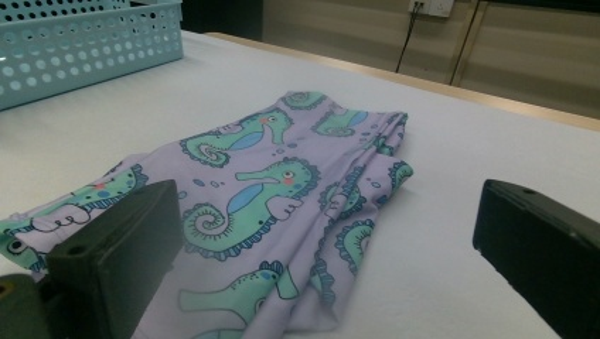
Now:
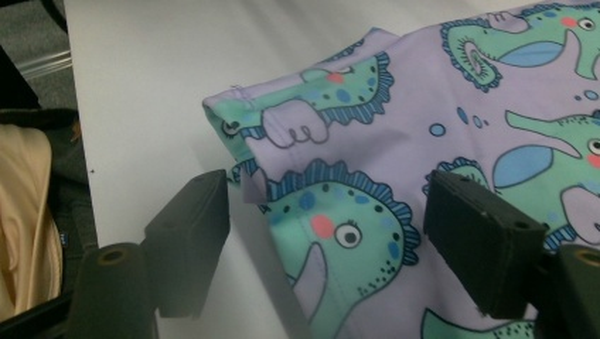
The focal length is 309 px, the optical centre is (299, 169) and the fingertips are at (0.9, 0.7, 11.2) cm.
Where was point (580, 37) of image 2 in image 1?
[271, 125]
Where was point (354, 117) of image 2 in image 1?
[112, 203]
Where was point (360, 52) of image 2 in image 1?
[119, 169]
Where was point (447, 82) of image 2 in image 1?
[188, 169]
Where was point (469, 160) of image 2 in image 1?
[203, 203]
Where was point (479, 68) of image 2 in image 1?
[214, 156]
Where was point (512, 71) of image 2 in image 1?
[237, 152]
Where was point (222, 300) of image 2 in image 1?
out of view
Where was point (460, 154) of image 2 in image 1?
[197, 202]
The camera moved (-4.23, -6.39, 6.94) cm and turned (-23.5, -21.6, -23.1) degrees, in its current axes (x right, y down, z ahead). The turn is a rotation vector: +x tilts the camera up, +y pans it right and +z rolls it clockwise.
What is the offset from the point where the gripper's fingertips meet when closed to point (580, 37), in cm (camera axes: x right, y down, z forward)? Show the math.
Match in image 1: (271, 125)
Lens distortion: small
Corrected for the turn = (271, 125) rotated by (23.5, 21.6, 23.1) degrees = (449, -8)
Shift in x = 449 - 580 = -131 px
Pixels from centre = 449 - 299 = 150 px
Depth = (focal length * move right - pixels from centre * move ahead) / shift = (309 * (-4.23) - 150 * 6.94) / (-131) = (-1307.07 - 1041) / (-131) = -2348.07 / (-131) = 17.9 cm
Right of the camera = (x - centre x) * depth / focal length = (580 - 299) * 17.9 / 309 = 16.3 cm
Down from the camera = (y - centre y) * depth / focal length = (37 - 169) * 17.9 / 309 = -7.6 cm
Offset = (right, down, depth) - fingertips = (16.3, -7.6, 17.9) - (0.9, 0.7, 11.2) = (15.4, -8.3, 6.7) cm
Between the fingers? no
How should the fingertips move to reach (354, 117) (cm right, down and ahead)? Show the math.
Match in image 1: (112, 203)
Lens distortion: small
Corrected for the turn = (112, 203) rotated by (23.5, 21.6, 23.1) degrees = (264, 29)
Shift in x = 264 - 354 = -90 px
Pixels from centre = 264 - 299 = -35 px
Depth = (focal length * move right - pixels from centre * move ahead) / shift = (309 * (-4.23) - (-35) * 6.94) / (-90) = (-1307.07 - (-242.9)) / (-90) = -1064.17 / (-90) = 11.8 cm
Right of the camera = (x - centre x) * depth / focal length = (354 - 299) * 11.8 / 309 = 2.1 cm
Down from the camera = (y - centre y) * depth / focal length = (117 - 169) * 11.8 / 309 = -2.0 cm
Offset = (right, down, depth) - fingertips = (2.1, -2.0, 11.8) - (0.9, 0.7, 11.2) = (1.2, -2.7, 0.6) cm
Between the fingers? no
